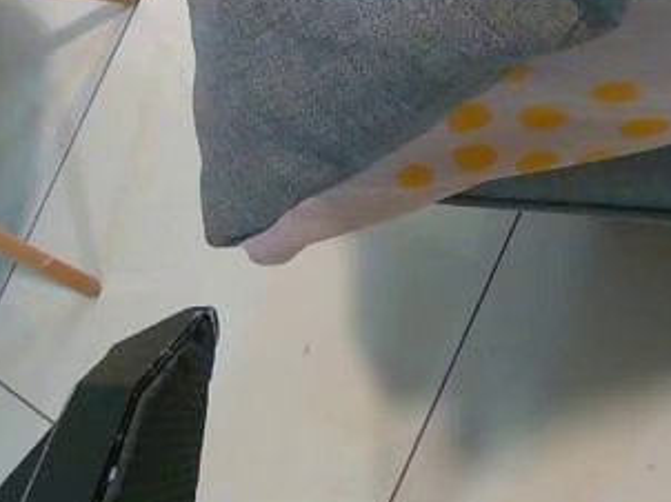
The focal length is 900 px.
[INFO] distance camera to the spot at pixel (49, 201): 114.8 cm
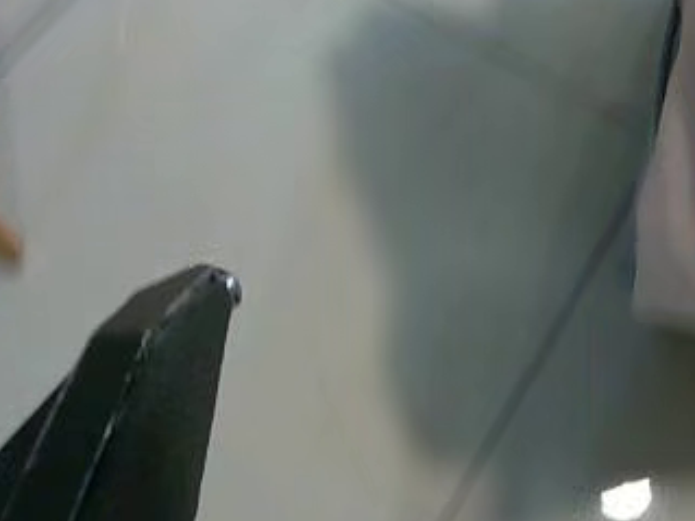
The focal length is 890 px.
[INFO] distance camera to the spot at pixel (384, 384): 80.0 cm
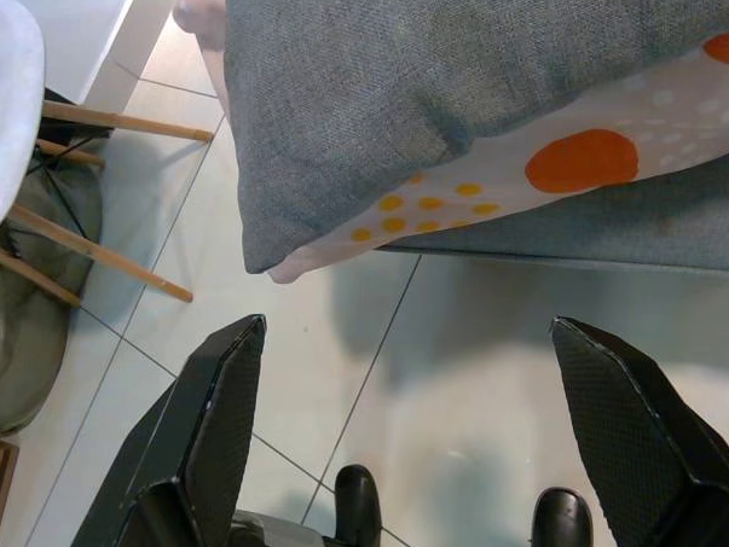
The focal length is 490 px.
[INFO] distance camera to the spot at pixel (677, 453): 7.1 cm
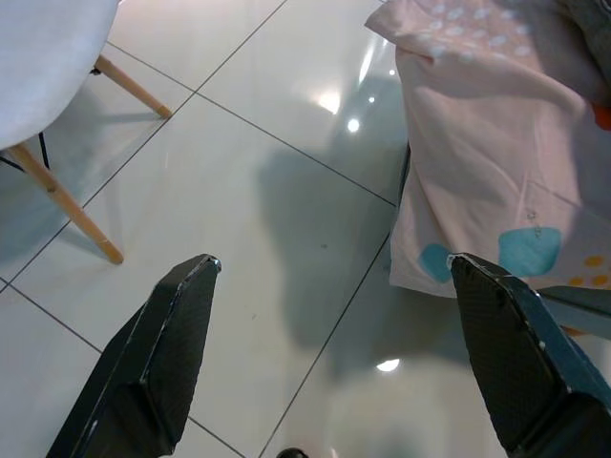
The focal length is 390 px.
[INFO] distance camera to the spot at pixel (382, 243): 85.5 cm
